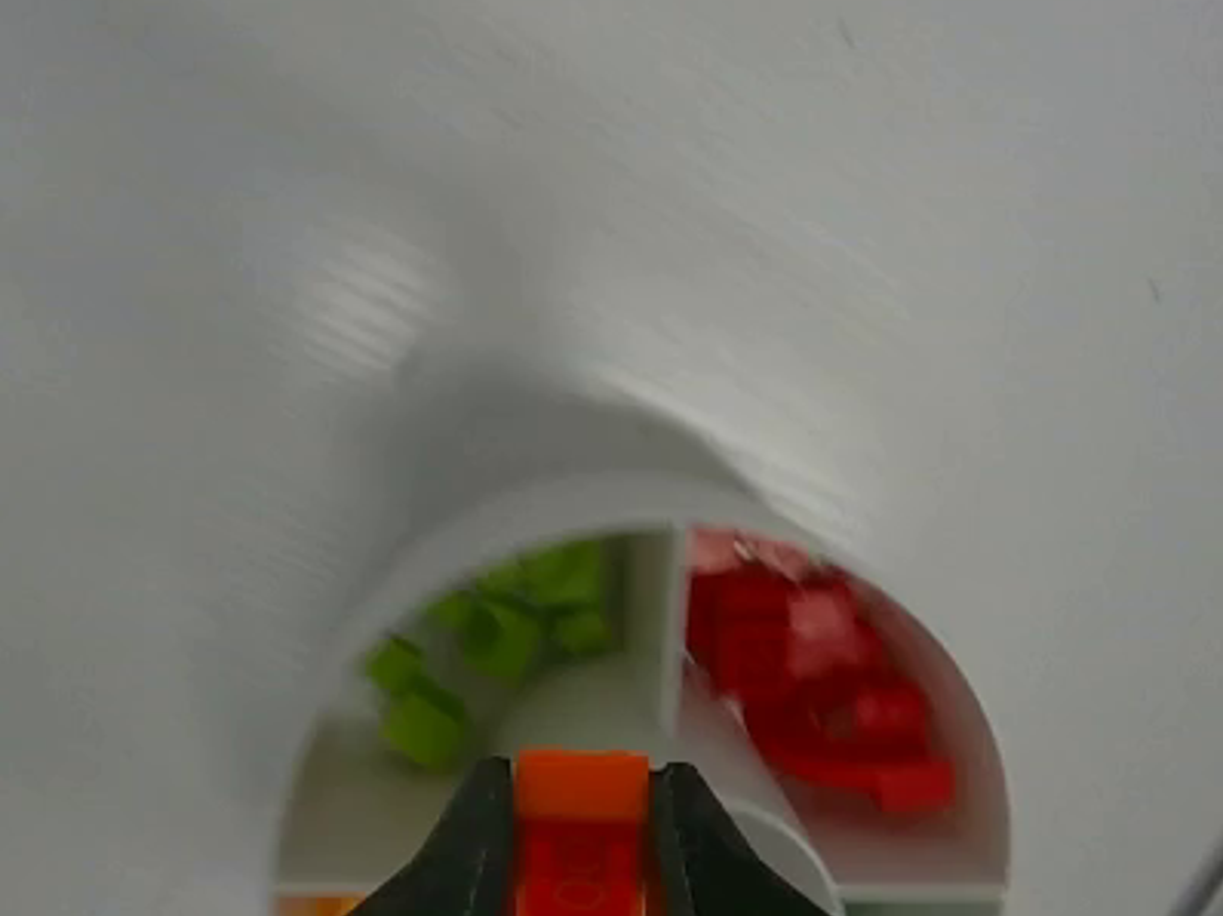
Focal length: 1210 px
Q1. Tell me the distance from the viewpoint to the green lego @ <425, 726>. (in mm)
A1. The depth is 279mm.

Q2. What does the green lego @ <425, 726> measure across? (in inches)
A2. Approximately 0.7in.

